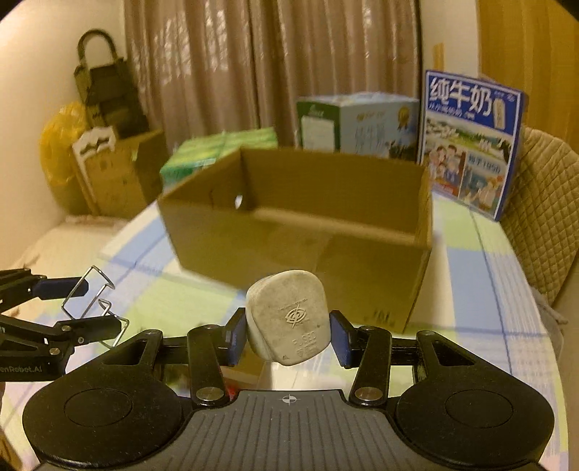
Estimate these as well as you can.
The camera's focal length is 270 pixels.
| greater camera distance (the white fused plug at (289, 319), the open cardboard box at (300, 232)) | The open cardboard box |
| 3D dist the white fused plug at (289, 319) to the open cardboard box at (300, 232) | 5.4 inches |
| point (375, 292)–point (82, 230) distance | 58.5 inches |
